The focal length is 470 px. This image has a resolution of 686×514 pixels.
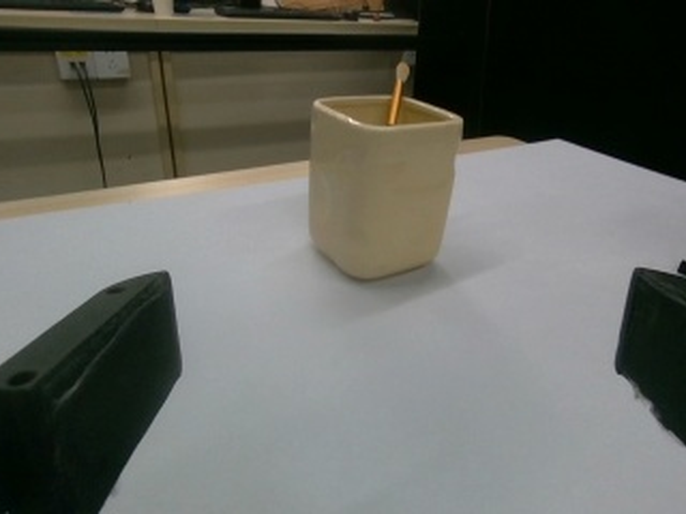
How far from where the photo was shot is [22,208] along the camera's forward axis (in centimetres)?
44.1

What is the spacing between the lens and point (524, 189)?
49.9 cm

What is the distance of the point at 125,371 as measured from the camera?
0.228 feet

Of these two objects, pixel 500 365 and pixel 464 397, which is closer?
pixel 464 397

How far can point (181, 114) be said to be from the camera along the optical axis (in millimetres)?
1417

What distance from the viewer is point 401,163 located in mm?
280

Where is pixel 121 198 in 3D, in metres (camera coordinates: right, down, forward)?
(-0.225, -0.060, 0.473)

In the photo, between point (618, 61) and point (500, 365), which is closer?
point (500, 365)

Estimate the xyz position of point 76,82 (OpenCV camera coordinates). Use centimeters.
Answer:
(-69.4, -45.5, 121.0)

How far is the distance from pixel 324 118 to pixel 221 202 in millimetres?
167

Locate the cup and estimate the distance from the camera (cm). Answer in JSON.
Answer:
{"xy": [384, 187], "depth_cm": 28.2}

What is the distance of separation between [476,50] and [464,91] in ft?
0.407

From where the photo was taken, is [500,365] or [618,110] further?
[618,110]

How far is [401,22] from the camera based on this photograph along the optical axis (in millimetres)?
1602

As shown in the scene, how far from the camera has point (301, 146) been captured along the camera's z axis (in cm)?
169.8

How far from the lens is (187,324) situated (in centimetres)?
27.7

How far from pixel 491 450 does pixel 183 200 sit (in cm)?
33.2

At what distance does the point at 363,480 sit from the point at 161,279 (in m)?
0.149
